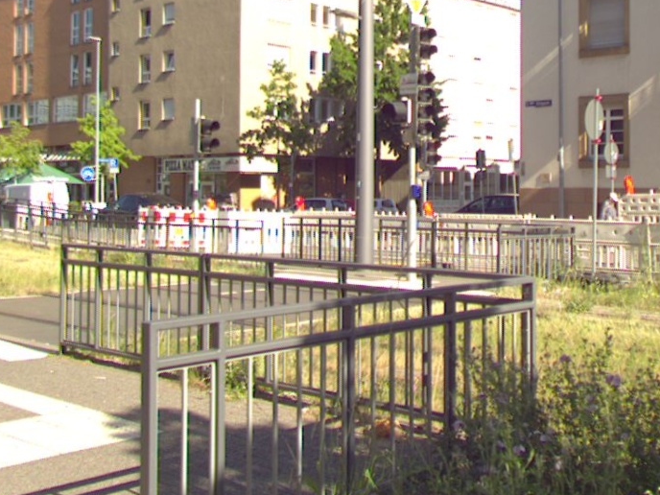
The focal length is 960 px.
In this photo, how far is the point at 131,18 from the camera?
5808 cm

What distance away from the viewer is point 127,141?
58762mm

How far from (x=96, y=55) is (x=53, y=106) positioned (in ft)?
21.1

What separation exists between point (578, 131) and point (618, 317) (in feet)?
56.3

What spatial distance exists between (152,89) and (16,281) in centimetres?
4274

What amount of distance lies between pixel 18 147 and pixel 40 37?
13.6 meters

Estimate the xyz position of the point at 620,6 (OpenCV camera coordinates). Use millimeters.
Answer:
(8311, -6709, 26524)

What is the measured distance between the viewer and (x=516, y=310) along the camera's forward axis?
11.6 metres

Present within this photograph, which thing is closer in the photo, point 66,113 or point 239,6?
point 239,6

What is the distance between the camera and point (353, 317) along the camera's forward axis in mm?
10690

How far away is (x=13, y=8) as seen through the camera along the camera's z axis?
70.1 meters

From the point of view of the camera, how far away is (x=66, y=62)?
213 ft

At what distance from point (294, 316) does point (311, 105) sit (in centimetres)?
4632

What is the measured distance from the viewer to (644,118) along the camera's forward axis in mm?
25858

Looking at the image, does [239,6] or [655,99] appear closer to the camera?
[655,99]

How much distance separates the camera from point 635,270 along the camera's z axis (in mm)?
14356

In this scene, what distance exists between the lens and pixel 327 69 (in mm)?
55811

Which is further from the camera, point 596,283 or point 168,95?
point 168,95

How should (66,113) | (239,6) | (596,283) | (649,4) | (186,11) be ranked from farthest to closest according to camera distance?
(66,113), (186,11), (239,6), (649,4), (596,283)

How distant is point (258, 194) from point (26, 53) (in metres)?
25.5

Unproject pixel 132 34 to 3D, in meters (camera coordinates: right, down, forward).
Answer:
(-11.93, -12.62, 58.07)

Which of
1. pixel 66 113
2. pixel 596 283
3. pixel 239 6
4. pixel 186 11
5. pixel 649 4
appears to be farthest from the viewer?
pixel 66 113

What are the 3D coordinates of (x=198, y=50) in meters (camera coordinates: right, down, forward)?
(-7.35, -10.79, 53.56)
